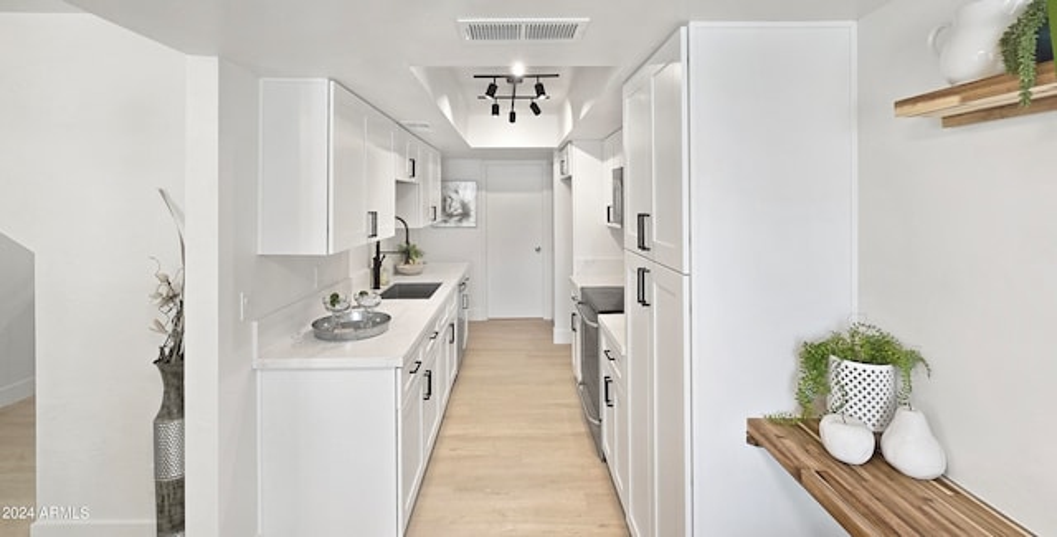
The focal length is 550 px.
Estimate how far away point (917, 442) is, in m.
1.343
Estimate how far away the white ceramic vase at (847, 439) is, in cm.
142.0
